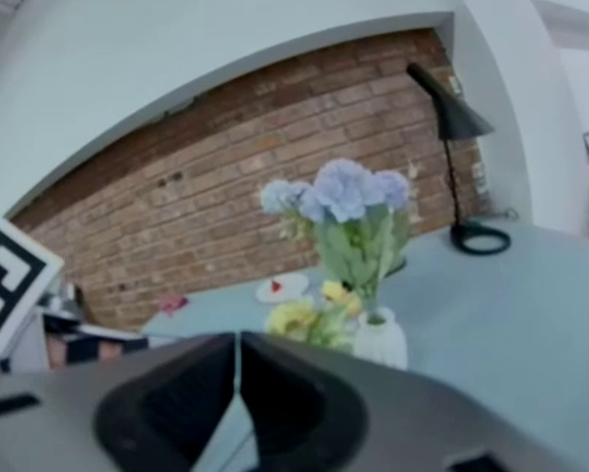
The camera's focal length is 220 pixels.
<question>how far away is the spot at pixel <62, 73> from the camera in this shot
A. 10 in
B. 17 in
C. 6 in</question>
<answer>B.</answer>
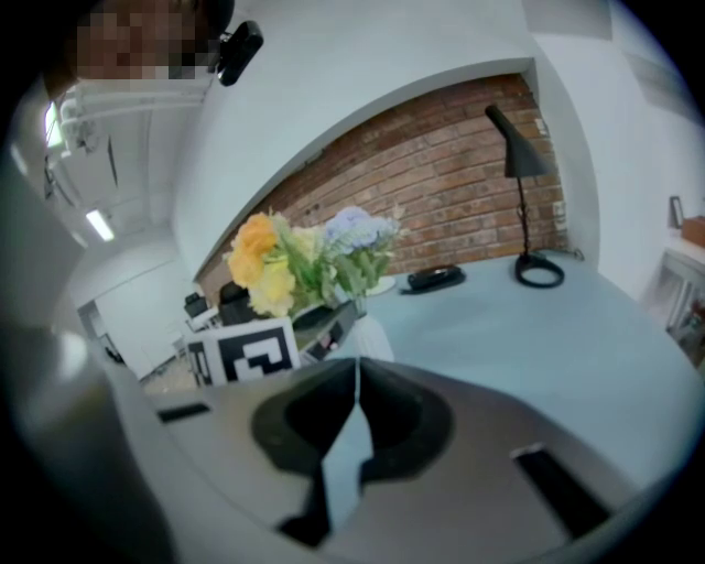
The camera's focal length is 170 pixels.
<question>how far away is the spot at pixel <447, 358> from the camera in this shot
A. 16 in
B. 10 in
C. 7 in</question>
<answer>B.</answer>
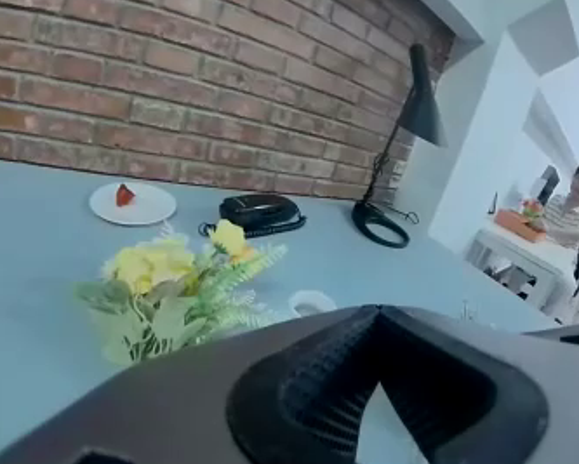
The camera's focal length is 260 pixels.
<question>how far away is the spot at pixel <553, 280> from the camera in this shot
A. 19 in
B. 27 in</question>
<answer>B.</answer>
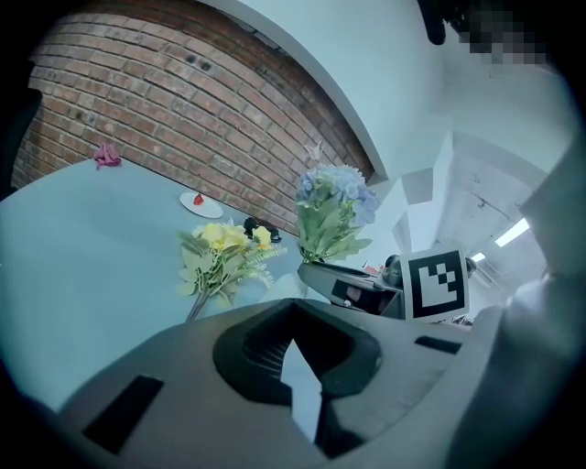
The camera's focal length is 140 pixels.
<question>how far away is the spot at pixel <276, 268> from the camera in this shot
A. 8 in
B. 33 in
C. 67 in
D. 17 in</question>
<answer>D.</answer>
